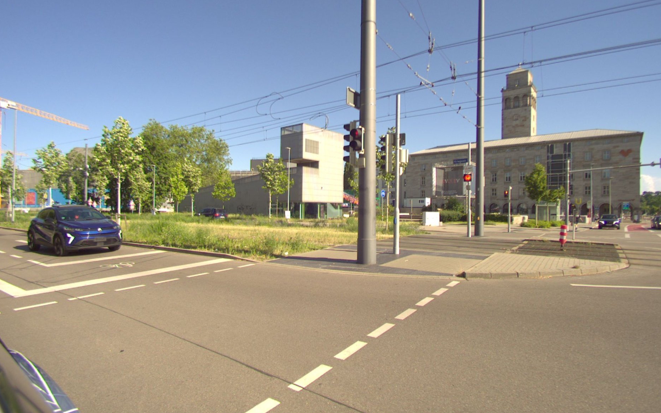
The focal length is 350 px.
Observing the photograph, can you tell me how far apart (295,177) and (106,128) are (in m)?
33.4

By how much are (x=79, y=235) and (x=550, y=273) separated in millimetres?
12660

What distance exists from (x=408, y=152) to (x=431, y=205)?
48.5m

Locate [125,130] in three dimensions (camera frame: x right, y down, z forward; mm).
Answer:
(-10550, -3821, 17953)

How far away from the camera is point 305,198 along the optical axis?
5022 cm

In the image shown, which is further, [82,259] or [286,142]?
[286,142]

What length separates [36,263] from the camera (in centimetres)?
969

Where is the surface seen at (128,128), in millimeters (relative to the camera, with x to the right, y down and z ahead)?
(-10633, -4009, 18375)

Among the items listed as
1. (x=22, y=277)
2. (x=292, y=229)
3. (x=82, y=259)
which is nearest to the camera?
(x=22, y=277)

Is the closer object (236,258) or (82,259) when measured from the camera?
(236,258)

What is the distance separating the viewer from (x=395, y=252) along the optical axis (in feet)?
33.1

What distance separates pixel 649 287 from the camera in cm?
608

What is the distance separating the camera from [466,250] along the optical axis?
37.9 feet

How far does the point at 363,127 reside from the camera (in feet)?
28.1

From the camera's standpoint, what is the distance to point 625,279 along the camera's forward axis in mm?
6837

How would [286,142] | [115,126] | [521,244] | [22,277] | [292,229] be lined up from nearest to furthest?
[22,277] < [521,244] < [115,126] < [292,229] < [286,142]

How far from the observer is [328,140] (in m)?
54.0

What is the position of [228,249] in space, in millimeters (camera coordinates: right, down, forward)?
(-3276, 1329, 11298)

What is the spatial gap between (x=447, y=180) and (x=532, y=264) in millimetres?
47407

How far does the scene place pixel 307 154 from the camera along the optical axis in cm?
5055

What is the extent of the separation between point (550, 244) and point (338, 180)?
141 ft

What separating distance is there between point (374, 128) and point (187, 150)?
254 ft
